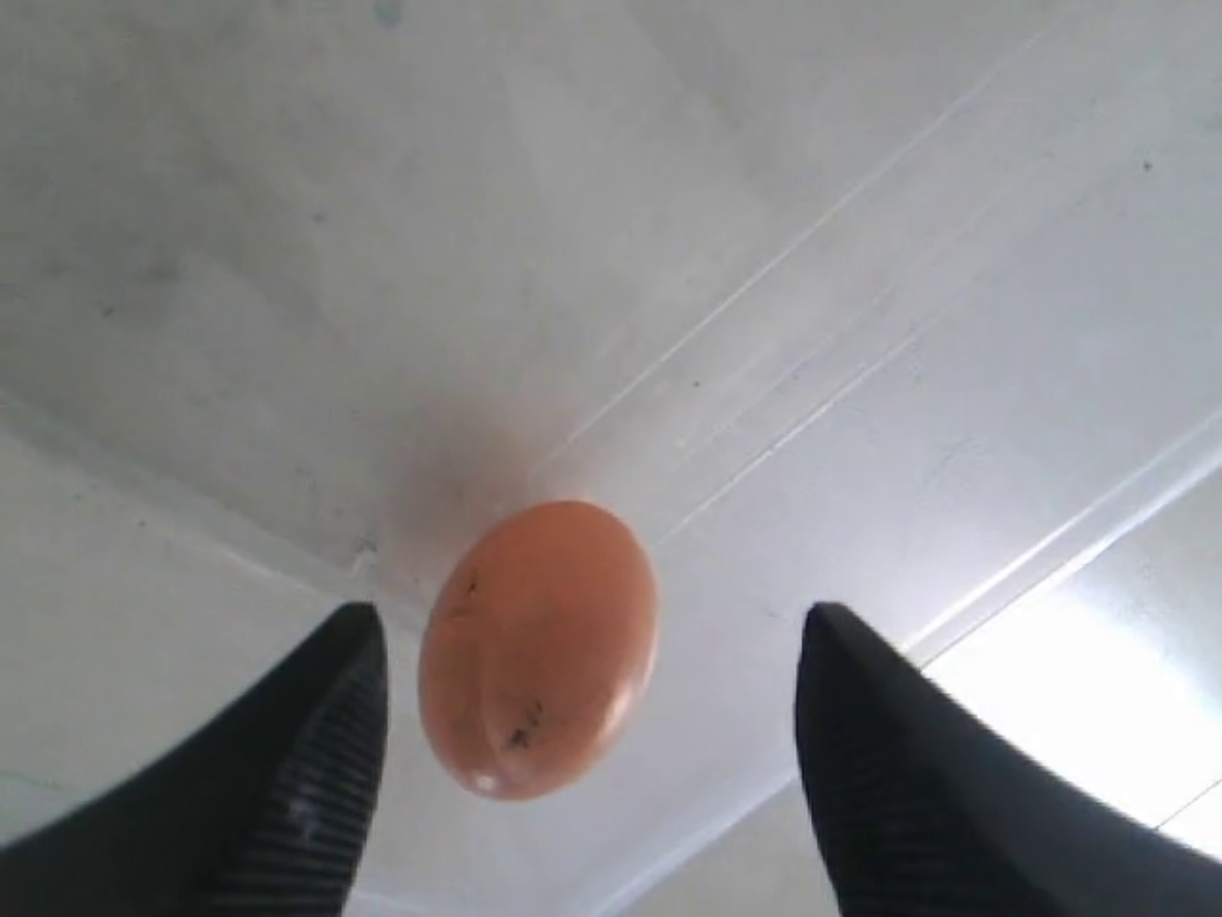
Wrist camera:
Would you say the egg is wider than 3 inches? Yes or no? No.
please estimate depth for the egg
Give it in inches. 6.3 inches.
